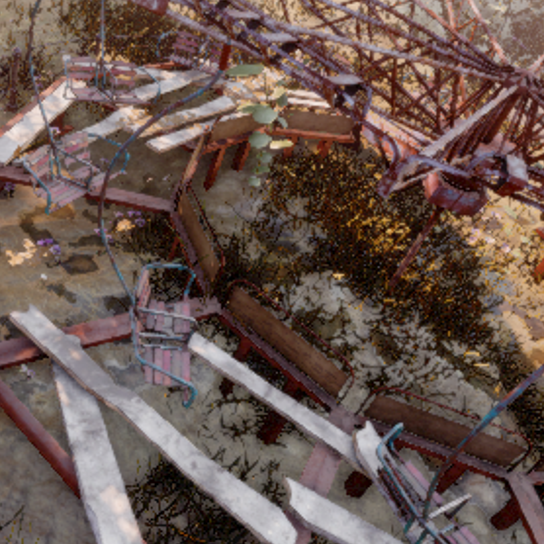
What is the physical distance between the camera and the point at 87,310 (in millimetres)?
7230

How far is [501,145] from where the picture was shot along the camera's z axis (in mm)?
7492

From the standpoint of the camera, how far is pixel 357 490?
687 cm

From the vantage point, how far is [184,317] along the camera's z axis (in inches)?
203

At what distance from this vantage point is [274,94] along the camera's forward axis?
357 inches

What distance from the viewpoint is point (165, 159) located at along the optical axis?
10.7m

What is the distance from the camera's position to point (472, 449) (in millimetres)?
6386

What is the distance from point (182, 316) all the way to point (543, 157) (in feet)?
16.1

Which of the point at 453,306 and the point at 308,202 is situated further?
the point at 308,202

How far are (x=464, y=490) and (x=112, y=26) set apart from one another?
10784 mm

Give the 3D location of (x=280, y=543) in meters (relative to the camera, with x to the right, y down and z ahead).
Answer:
(0.04, 2.11, 4.93)

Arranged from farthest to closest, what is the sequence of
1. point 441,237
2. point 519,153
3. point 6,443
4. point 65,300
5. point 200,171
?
1. point 441,237
2. point 200,171
3. point 519,153
4. point 65,300
5. point 6,443

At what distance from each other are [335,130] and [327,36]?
230 inches

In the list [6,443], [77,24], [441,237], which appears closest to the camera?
[6,443]

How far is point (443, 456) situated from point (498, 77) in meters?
4.10

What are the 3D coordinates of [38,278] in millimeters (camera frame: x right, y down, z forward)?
(-2948, 87, 7518)

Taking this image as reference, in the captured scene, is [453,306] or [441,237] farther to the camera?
[441,237]

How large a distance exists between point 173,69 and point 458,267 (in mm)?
6814

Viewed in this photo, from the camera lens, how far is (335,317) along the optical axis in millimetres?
8654

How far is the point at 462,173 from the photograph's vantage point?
322 cm

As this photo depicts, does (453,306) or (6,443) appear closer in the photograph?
(6,443)

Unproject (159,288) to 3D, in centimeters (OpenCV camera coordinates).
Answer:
(-141, 21, 756)

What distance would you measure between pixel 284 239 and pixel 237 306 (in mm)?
3251
